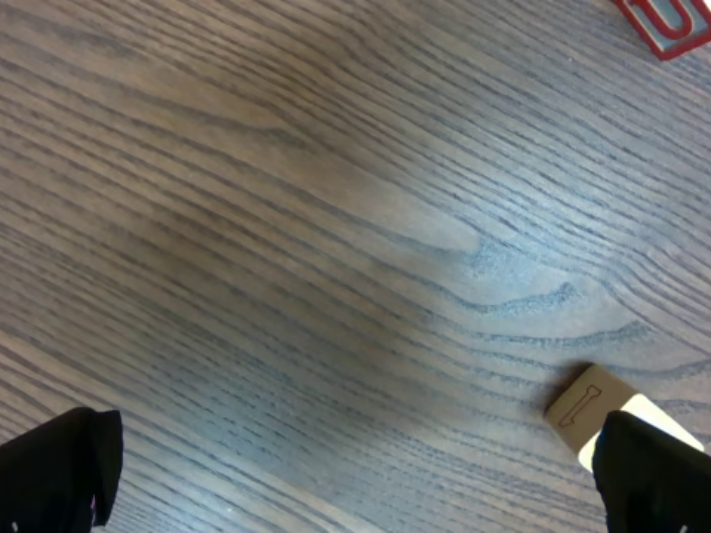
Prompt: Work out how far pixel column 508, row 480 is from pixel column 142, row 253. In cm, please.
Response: 16 cm.

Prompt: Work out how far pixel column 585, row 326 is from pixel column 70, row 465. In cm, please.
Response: 17 cm.

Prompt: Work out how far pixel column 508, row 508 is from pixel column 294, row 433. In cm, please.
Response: 9 cm.

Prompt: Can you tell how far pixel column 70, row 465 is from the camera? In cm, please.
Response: 8 cm.

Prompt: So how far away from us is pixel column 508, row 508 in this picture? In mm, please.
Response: 189 mm.

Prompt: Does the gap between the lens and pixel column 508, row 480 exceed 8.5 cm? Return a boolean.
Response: True

